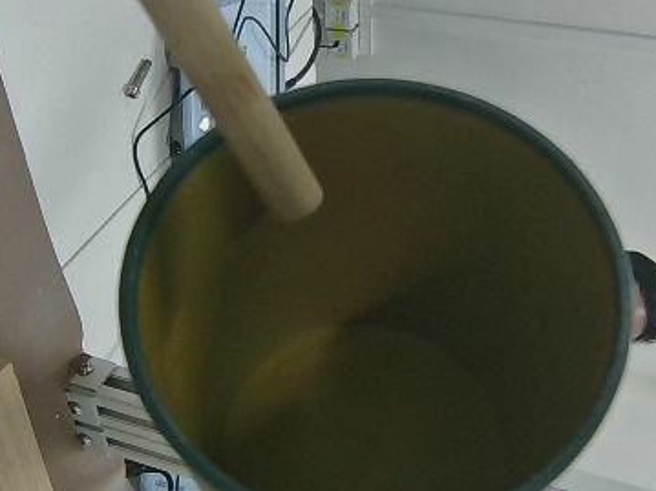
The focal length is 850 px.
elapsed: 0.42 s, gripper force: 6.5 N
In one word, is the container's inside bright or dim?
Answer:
Dim
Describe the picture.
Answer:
A close view looks down into a round container with a dark green rim, with a wooden rod over its edge and a white room with cables behind it.
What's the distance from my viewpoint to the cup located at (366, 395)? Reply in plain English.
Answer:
Around 18.1 cm.
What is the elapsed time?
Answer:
The elapsed time is 0.42 s.
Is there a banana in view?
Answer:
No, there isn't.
